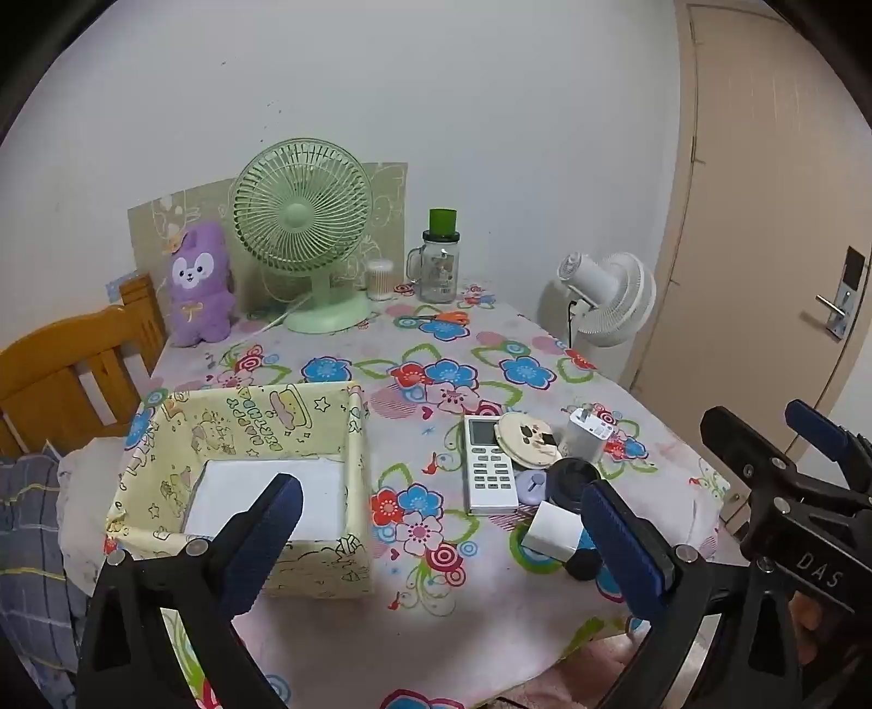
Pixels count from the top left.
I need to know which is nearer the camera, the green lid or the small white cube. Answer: small white cube
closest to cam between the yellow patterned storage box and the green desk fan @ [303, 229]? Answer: yellow patterned storage box
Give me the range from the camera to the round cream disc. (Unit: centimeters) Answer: 34
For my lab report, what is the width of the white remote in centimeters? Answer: 4
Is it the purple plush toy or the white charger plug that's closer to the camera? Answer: white charger plug
